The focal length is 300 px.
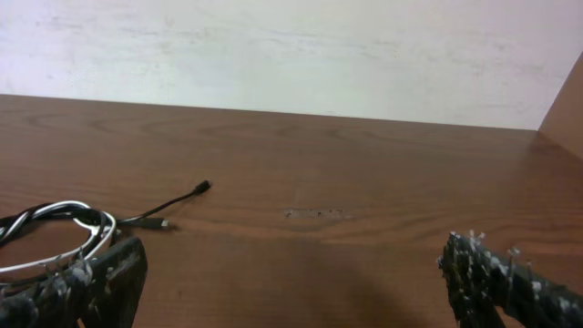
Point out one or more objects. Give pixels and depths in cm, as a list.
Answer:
- wooden side panel [567,100]: 58.0 cm

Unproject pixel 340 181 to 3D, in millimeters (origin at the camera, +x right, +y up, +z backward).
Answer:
(73, -27, -421)

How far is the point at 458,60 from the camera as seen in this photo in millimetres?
569

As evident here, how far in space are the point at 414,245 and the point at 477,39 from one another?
0.446 meters

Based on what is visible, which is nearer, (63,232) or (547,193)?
(63,232)

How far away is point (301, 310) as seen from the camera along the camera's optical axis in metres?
0.256

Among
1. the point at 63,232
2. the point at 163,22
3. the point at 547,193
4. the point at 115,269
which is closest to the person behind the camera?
the point at 115,269

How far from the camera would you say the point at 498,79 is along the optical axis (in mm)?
586

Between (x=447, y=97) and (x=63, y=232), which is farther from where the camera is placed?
(x=447, y=97)

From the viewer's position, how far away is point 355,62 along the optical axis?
1.871 ft

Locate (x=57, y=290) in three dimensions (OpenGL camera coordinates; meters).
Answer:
(-0.052, -0.029, -0.065)

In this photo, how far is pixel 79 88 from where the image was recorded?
0.597 m

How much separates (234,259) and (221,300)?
0.148 feet

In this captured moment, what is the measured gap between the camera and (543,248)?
337 mm

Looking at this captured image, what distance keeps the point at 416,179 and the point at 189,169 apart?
33.4cm

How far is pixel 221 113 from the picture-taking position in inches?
23.42

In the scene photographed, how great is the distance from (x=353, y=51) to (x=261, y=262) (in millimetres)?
435

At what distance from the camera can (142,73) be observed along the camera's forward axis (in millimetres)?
580
